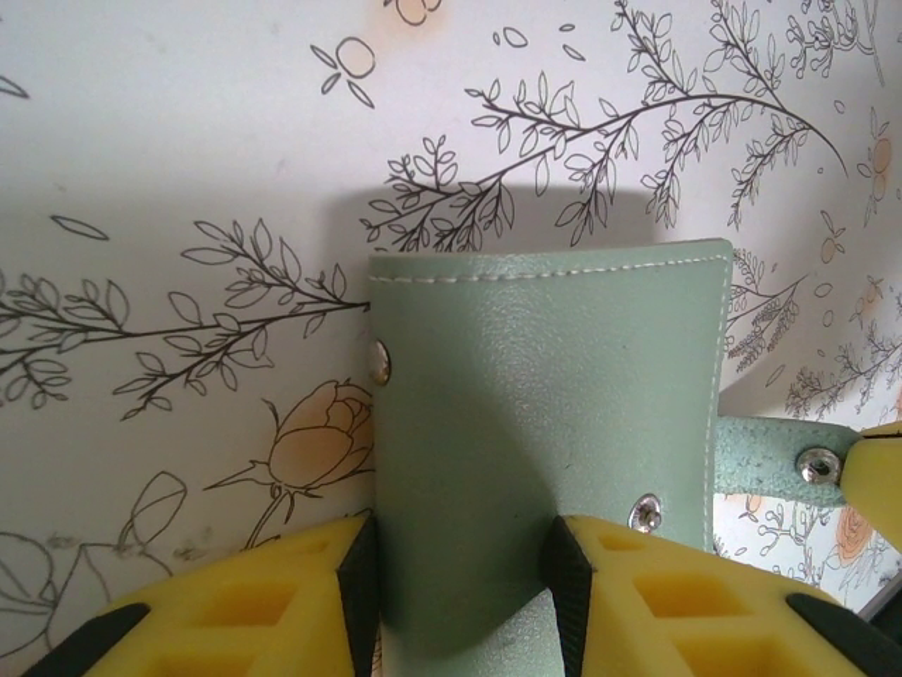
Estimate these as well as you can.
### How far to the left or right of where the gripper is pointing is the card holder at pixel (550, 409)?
right 13 mm

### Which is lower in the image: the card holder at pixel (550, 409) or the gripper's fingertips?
the gripper's fingertips

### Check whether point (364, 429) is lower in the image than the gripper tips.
no

